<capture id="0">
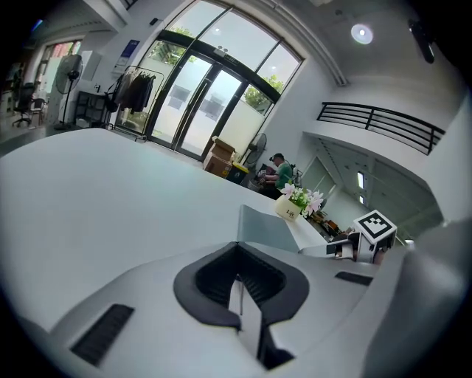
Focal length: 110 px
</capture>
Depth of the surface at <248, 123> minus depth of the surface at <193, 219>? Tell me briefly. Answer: 257 centimeters farther.
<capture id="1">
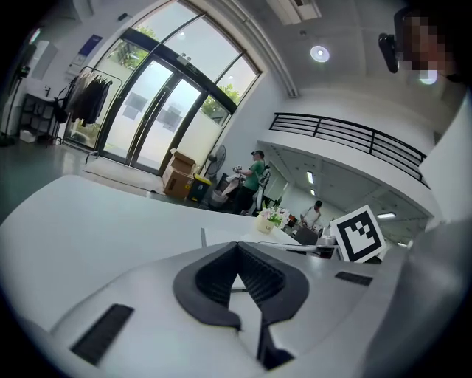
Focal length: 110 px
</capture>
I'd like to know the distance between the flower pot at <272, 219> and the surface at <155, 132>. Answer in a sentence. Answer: The distance is about 289 centimeters.
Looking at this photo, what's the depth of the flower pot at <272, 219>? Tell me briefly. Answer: About 61 centimeters from the camera.
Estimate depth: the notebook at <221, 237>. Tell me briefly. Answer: Roughly 36 centimeters.
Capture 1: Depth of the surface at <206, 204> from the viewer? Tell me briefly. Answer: 264 centimeters.
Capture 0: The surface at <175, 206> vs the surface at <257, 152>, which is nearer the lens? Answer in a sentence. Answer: That would be the surface at <175, 206>.
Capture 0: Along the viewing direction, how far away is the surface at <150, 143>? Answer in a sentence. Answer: I'd say 218 centimeters.
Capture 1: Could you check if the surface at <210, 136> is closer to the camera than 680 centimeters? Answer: yes
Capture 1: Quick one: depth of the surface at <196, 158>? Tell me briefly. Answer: Maybe 294 centimeters.
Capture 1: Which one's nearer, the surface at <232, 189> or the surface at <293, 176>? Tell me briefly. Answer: The surface at <232, 189>.
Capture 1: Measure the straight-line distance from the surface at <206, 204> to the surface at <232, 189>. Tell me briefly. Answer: 72 centimeters or so.
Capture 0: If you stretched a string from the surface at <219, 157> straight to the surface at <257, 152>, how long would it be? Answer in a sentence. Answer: It's about 111 centimeters.
